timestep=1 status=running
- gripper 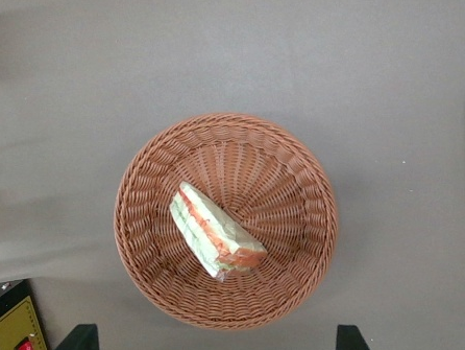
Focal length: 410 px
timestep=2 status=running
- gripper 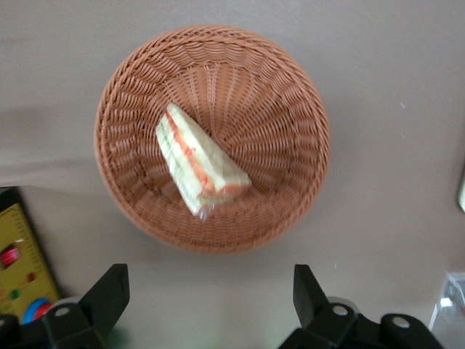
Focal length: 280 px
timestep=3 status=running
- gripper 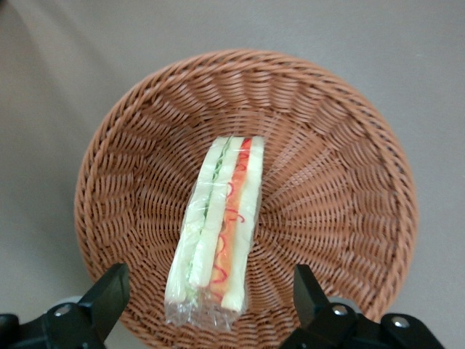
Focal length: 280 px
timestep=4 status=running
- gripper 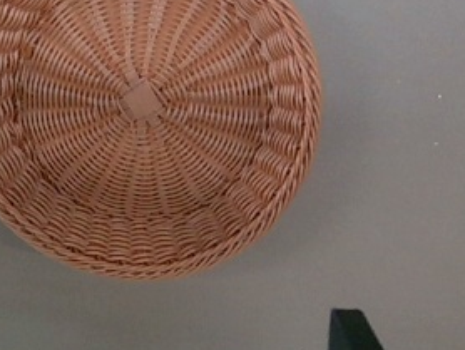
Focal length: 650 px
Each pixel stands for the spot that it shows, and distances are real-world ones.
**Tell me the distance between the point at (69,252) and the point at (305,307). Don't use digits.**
Nine inches

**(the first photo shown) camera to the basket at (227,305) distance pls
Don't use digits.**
Twenty-two inches

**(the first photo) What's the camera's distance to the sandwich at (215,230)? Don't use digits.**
Nineteen inches

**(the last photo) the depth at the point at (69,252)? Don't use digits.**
Twenty-one inches

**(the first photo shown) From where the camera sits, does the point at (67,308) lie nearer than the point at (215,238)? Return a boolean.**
False

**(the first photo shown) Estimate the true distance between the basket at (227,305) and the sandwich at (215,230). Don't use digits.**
Six inches

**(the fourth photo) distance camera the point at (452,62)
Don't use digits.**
Twenty-two inches

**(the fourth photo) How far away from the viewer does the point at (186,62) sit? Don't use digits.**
Twenty-one inches

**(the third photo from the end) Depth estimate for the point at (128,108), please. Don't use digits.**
Fourteen inches

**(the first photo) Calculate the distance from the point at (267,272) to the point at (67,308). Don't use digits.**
Twelve inches

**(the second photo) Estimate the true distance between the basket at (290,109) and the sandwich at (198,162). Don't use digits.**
Six inches

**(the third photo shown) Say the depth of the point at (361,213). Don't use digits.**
Ten inches

